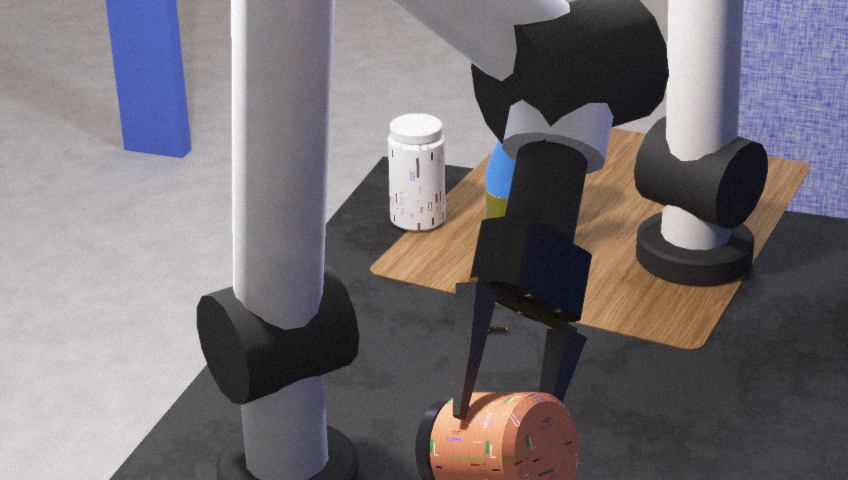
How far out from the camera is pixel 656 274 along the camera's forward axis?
1.751 metres

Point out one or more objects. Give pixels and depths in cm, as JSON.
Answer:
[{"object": "jar", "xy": [416, 172], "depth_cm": 181.9}]

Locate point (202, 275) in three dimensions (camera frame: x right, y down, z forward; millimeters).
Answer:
(-460, 74, 3038)

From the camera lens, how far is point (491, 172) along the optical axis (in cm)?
169.1

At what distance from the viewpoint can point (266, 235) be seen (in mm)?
1220

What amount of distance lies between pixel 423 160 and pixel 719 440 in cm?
54.2

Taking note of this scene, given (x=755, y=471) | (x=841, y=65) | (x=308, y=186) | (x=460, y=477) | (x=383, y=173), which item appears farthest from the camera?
(x=841, y=65)

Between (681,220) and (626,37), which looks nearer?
(626,37)

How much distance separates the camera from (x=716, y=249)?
1742mm

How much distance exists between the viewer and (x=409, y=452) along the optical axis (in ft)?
4.800

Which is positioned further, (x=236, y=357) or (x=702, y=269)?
(x=702, y=269)

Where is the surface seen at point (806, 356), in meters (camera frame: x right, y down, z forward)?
(0.419, 0.128, 1.603)

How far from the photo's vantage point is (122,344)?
2810 millimetres

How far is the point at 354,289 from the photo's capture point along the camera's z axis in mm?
1745

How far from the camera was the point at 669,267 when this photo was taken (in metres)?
1.733

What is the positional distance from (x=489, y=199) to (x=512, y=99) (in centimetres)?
60.9

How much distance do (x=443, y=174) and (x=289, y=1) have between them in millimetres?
771

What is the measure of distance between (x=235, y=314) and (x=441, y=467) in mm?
318
